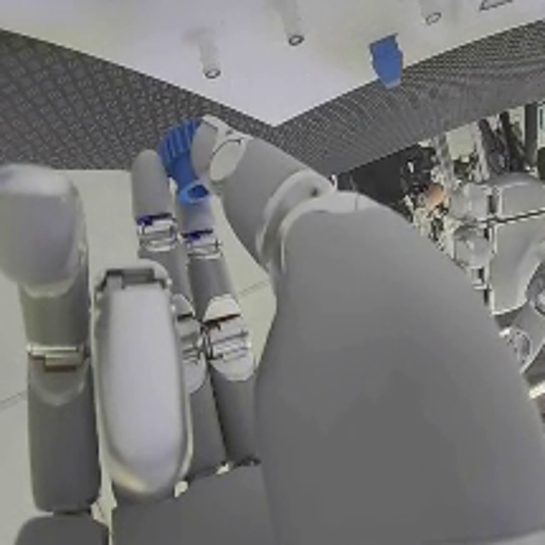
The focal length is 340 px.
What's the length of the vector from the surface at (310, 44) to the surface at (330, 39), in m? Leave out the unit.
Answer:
0.013
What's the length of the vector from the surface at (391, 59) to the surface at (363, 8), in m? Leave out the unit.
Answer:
0.045
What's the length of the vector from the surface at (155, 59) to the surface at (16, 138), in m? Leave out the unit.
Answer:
0.105
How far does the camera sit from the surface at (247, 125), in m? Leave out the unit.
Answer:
0.275
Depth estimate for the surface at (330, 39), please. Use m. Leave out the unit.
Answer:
0.184
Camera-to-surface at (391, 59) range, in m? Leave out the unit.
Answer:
0.195
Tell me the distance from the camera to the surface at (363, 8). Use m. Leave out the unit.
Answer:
0.160
